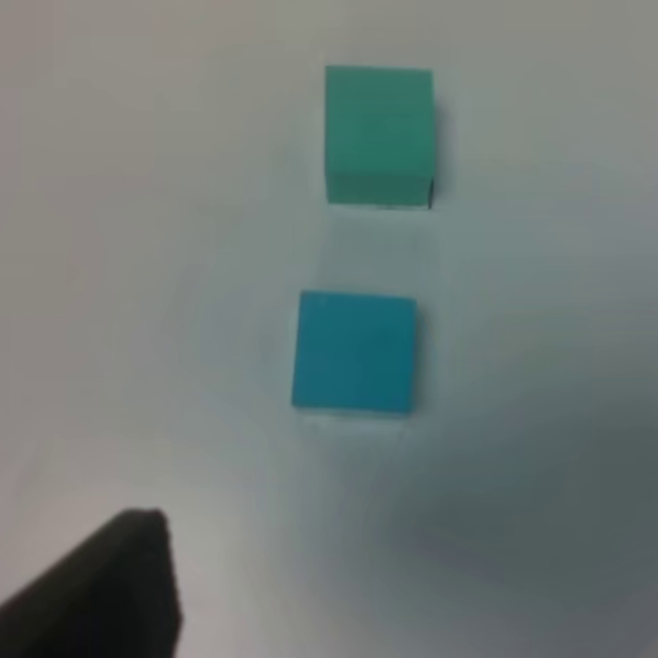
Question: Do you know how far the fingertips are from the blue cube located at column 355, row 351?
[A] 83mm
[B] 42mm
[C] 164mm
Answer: C

